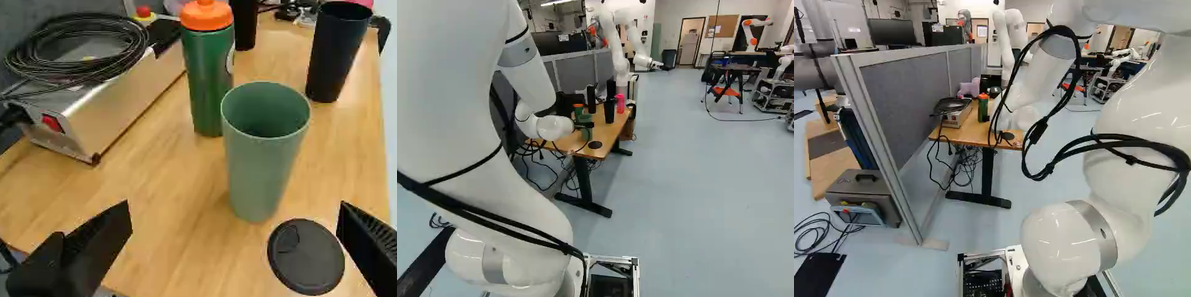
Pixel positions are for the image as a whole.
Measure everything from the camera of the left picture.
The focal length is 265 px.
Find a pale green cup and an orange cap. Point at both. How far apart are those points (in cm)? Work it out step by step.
Pale green cup: pixel (261, 161), depth ≈ 24.8 cm
Orange cap: pixel (206, 14), depth ≈ 32.2 cm
Gap in the image plane ≈ 18.6 cm
Depth gap = 32.2 - 24.8 = 7.4 cm
Distance = √(gap in the image plane² + depth gap²) = √(18.6² + 7.4²) = 20.0 cm
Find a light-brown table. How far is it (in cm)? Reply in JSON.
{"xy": [186, 253], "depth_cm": 32.2}
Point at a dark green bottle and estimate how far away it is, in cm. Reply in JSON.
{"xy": [210, 83], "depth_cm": 37.9}
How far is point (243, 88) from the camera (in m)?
0.281
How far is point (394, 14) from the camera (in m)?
2.802
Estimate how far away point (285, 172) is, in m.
0.277
